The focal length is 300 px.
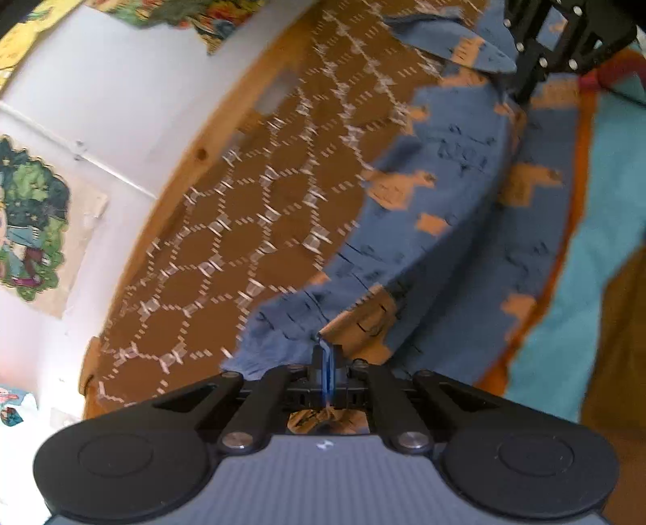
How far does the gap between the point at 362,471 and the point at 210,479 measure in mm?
30

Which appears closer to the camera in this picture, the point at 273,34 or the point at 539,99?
the point at 539,99

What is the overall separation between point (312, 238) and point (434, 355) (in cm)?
19.4

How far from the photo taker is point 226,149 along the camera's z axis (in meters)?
0.470

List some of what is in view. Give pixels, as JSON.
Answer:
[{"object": "pants", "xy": [444, 194]}]

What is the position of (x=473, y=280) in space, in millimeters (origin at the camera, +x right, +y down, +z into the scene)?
(108, 0, 201)

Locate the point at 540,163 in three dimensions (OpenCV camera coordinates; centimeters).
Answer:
(17.8, -9.7, 18.8)

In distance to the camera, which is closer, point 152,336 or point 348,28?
point 152,336

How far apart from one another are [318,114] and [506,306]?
40.0 cm

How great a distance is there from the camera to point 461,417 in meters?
0.063

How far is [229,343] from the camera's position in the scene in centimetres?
25.2

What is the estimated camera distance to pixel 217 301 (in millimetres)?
301

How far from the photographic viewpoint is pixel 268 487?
46 millimetres

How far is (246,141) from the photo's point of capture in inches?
18.65

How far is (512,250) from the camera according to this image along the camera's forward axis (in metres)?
0.188

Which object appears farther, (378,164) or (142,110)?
(142,110)

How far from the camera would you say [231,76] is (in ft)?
1.611

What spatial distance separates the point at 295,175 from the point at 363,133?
11.3 cm
